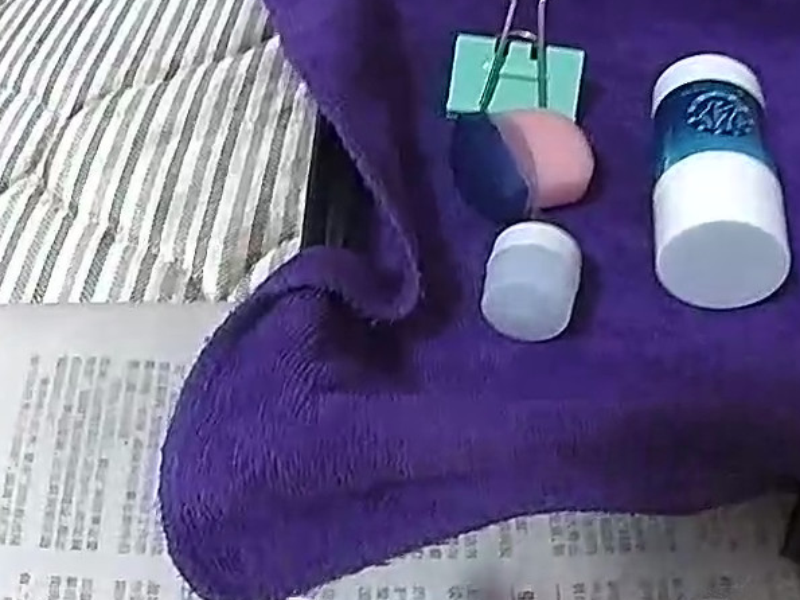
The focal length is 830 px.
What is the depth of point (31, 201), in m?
0.229
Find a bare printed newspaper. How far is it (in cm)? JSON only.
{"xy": [86, 501], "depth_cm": 17.8}
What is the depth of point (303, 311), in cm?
16.8
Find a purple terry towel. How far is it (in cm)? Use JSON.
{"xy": [787, 363], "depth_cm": 21.8}
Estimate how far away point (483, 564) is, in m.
0.186
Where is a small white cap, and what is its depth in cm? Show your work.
Position in the image: (531, 280)
Endpoints: (520, 340), (543, 222)
Apparent span = sqrt((543 - 520)**2 + (340 - 222)**2) = 120 px
Actual span ~ 3.0 cm
Depth = focal length * actual span / apparent span = 830 * 3.0 / 120 = 20.8 cm
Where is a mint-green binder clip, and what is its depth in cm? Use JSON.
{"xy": [518, 69], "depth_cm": 24.8}
